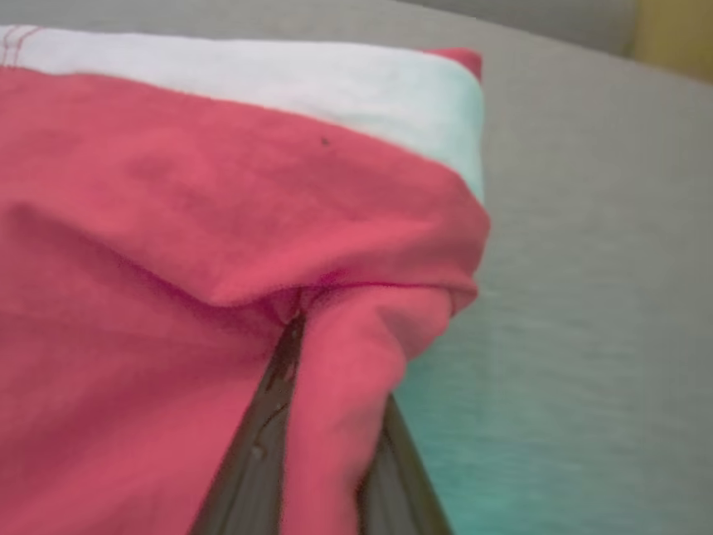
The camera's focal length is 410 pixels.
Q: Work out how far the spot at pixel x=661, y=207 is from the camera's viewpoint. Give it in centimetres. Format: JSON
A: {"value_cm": 18}
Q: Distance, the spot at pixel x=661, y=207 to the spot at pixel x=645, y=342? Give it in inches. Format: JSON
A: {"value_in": 3}
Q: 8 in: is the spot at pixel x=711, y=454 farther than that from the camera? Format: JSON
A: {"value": false}
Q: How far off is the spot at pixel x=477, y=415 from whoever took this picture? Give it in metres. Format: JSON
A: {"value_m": 0.12}
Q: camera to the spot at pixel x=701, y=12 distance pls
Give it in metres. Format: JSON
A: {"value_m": 0.38}
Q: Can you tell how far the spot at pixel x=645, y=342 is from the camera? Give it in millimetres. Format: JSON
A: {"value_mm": 142}
